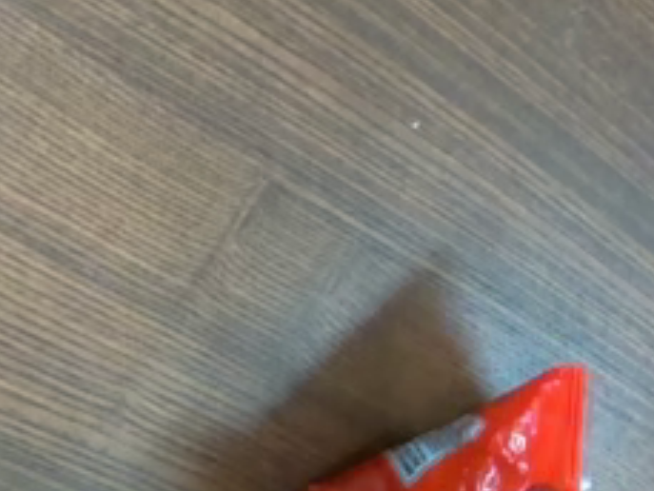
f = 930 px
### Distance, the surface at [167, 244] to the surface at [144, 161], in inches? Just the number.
1.0

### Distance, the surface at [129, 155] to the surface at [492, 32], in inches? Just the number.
4.4

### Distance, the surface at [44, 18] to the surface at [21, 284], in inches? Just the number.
2.8

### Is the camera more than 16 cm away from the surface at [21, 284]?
yep

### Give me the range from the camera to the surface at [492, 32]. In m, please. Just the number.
0.279

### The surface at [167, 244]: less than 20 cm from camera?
nope

